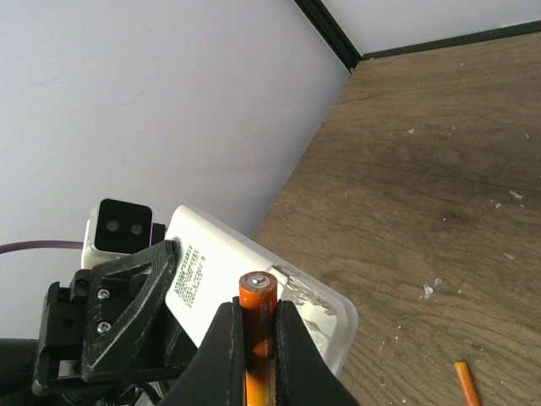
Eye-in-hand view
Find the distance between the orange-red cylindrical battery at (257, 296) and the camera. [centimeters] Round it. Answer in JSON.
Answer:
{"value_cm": 8}
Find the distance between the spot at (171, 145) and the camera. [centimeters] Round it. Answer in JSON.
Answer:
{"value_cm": 59}
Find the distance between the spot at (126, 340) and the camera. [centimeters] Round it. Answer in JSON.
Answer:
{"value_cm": 17}
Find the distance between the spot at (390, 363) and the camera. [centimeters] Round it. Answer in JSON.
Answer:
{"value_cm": 36}
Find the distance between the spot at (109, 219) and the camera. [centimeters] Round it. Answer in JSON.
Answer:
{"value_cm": 24}
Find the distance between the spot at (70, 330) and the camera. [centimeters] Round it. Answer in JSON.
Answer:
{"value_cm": 19}
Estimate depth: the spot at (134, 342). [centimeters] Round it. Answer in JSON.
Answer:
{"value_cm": 18}
